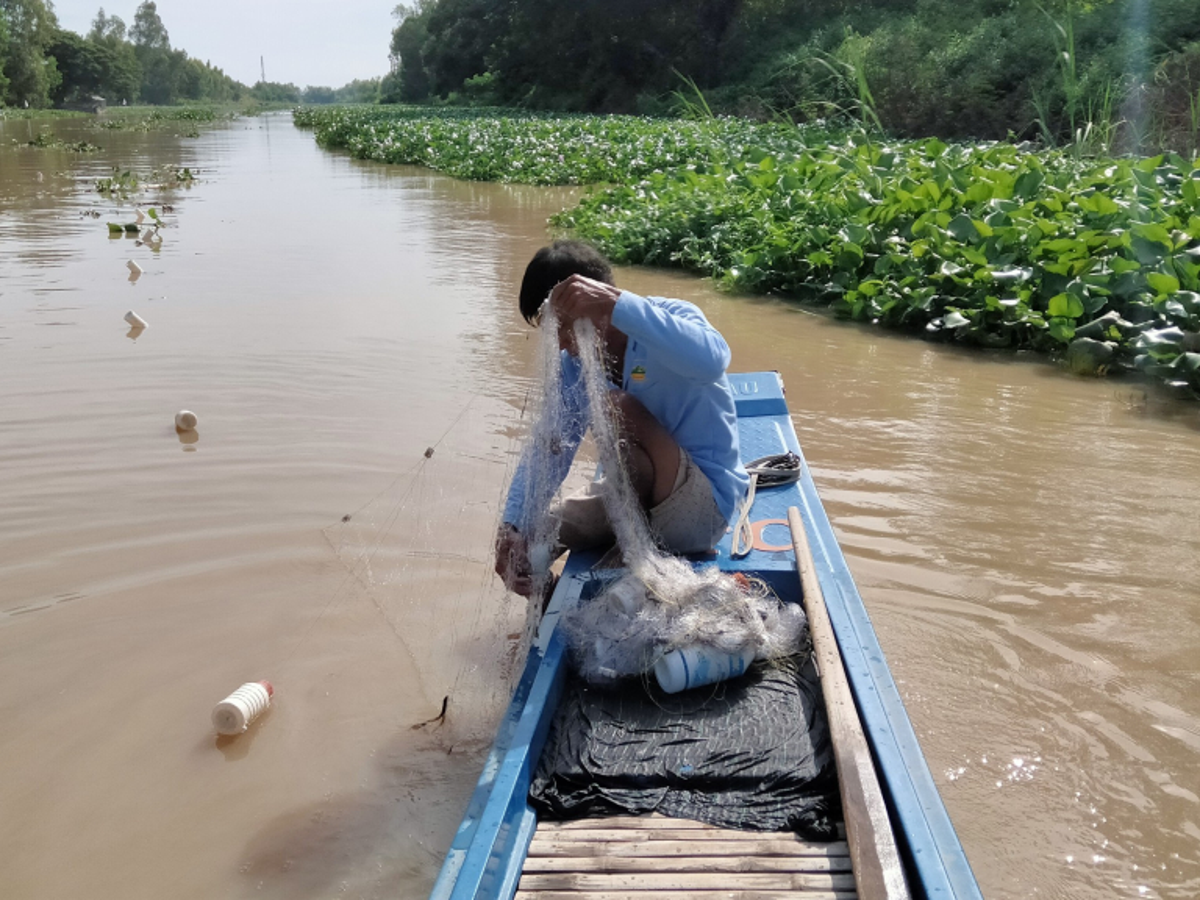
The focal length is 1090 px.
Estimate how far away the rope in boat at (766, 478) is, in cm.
354.5
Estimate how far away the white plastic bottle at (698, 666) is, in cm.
246.5
